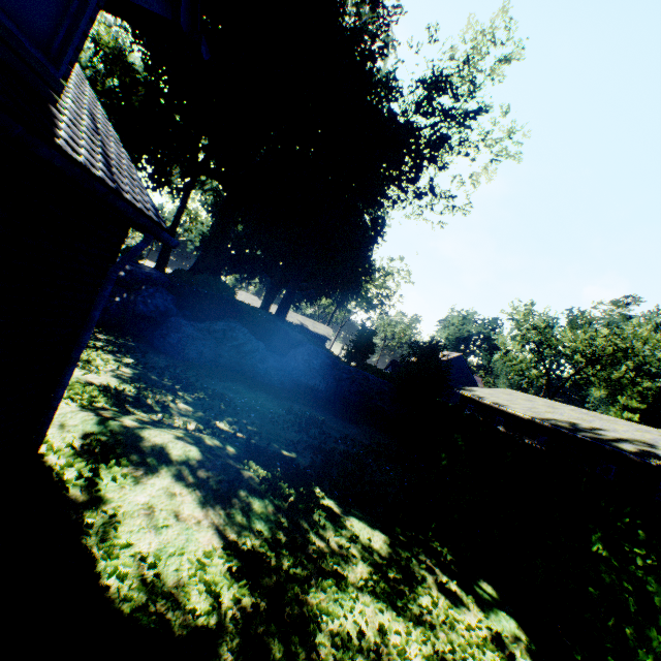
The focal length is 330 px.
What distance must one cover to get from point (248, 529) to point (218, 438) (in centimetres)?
269

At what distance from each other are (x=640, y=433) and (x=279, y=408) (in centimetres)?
2261

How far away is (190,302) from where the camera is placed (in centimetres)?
1630

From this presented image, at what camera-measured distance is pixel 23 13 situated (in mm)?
3041

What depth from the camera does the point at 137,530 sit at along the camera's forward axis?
12.0 ft

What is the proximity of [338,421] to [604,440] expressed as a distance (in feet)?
50.9

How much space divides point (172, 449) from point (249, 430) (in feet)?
11.7

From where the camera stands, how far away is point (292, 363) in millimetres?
17609

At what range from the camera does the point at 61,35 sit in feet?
9.66

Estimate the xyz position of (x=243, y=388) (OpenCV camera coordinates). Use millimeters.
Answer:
(-3427, 2291, 12977)

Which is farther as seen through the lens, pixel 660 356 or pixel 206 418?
pixel 660 356

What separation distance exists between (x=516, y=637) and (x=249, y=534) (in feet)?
13.7

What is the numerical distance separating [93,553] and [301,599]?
7.20 ft

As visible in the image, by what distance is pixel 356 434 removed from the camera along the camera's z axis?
1317 cm

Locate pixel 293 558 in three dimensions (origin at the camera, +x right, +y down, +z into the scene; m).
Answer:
(-0.47, 2.93, 4.25)

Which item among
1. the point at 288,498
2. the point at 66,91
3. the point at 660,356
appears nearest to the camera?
the point at 66,91

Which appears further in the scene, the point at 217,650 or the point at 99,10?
the point at 99,10

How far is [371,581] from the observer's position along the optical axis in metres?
4.57

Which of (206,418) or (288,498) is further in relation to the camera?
(206,418)

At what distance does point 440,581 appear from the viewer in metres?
5.19

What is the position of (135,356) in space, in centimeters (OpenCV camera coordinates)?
(-664, 90, 1127)

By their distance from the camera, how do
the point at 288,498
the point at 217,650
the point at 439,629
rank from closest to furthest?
the point at 217,650, the point at 439,629, the point at 288,498

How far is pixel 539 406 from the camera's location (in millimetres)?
27391
